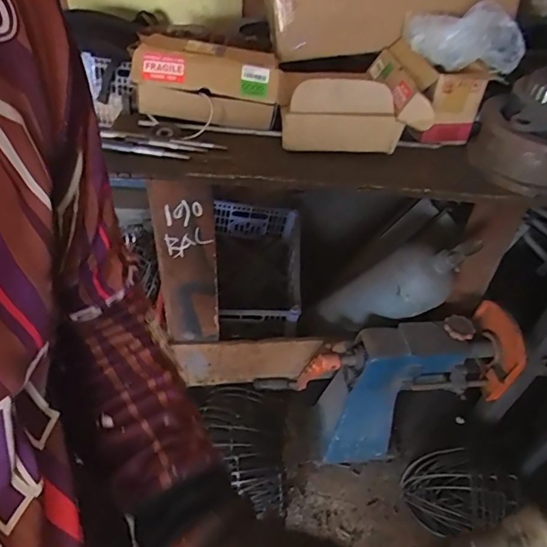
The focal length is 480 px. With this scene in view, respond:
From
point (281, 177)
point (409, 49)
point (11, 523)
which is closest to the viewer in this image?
point (11, 523)

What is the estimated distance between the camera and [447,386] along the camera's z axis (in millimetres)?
1152

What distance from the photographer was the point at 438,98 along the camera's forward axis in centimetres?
97.0

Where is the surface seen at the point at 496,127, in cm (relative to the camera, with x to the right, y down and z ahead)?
(43.9, -28.6, 94.2)

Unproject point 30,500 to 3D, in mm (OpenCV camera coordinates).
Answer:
(-122, 114, 244)

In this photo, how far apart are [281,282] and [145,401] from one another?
3.916ft

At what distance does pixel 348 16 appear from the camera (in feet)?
3.83

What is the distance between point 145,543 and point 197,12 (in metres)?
1.77

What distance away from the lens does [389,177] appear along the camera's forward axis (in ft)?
3.01

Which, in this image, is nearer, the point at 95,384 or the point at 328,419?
the point at 95,384

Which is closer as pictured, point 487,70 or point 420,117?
point 420,117

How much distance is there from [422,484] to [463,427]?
0.32m

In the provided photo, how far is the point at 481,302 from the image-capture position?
1.24 metres

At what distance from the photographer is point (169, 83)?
0.93 metres

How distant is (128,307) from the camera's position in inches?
14.23

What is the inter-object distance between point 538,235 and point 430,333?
658mm

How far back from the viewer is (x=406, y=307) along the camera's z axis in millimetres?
1110

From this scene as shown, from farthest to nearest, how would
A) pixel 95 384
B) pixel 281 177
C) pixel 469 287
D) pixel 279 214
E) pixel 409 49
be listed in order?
pixel 279 214, pixel 469 287, pixel 409 49, pixel 281 177, pixel 95 384

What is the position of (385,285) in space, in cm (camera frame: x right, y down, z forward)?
(26.3, 2.9, 113.2)

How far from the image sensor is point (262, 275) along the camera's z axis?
1544mm

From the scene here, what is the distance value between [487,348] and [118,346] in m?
1.04

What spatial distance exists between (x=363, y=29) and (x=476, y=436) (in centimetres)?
117.4

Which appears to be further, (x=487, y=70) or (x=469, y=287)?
(x=469, y=287)
